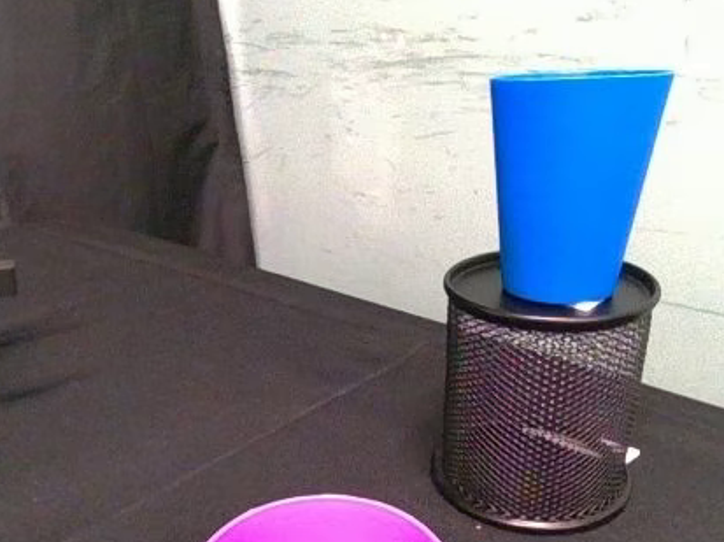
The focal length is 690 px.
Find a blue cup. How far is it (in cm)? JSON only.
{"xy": [575, 130], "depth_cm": 23.2}
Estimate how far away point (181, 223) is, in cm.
101.6
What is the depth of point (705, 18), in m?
0.54
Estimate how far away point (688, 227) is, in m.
0.60
